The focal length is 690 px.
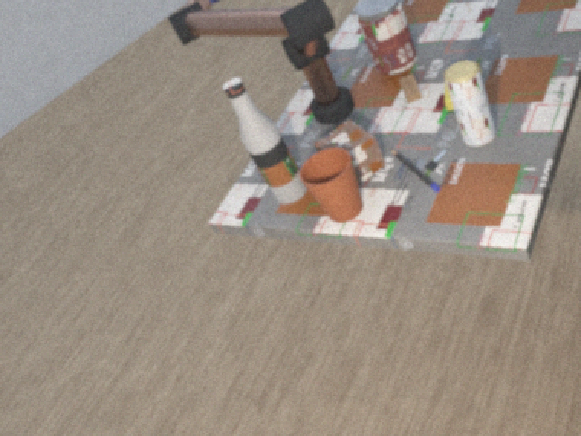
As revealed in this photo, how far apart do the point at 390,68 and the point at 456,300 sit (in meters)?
0.967

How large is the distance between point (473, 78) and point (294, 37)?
0.285 metres

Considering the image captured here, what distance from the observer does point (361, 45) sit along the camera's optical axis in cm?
145.8

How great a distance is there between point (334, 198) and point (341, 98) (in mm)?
304

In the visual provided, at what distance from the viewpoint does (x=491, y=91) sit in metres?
1.172

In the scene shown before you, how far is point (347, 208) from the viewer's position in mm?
1064

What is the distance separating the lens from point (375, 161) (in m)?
1.131

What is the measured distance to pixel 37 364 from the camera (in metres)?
2.632

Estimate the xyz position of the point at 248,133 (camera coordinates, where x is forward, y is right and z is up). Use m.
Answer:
(1.088, -0.065, 0.132)

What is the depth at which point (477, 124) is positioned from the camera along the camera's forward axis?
1051 millimetres

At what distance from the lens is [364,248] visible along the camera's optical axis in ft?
7.764

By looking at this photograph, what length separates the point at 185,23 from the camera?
1.321 metres

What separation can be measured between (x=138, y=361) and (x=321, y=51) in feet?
5.119

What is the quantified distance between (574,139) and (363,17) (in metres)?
1.363

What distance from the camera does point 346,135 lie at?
1.137 meters

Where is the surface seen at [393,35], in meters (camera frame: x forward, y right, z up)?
(1.266, 0.192, 0.337)

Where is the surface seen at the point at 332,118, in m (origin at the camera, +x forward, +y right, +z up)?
(1.278, 0.079, 0.184)
